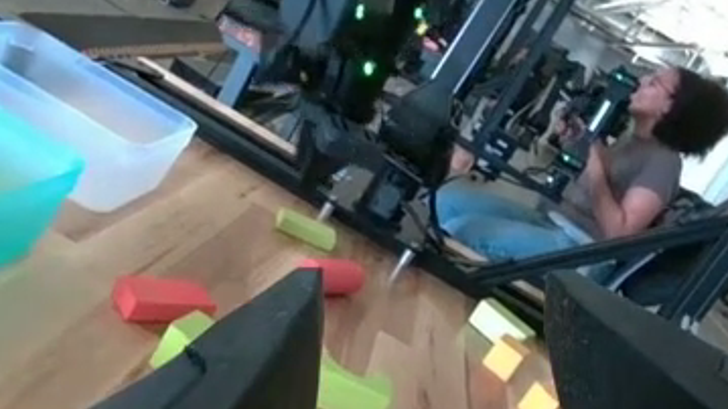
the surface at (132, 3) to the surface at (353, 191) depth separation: 3.498 m
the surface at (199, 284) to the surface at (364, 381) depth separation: 0.065 m
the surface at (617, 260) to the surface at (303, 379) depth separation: 0.686 m
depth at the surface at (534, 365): 0.691 m
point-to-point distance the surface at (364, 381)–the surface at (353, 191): 0.396 m
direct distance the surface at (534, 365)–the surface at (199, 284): 0.376 m
